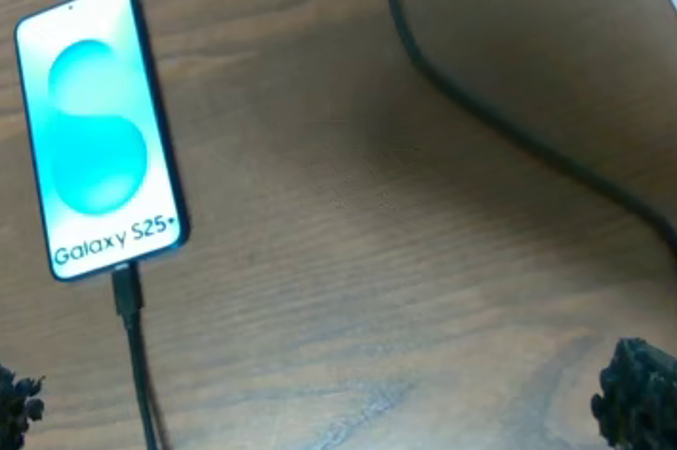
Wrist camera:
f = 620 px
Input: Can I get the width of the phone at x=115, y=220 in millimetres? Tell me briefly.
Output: 75 mm
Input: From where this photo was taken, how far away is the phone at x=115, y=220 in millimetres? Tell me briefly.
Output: Looks like 314 mm.
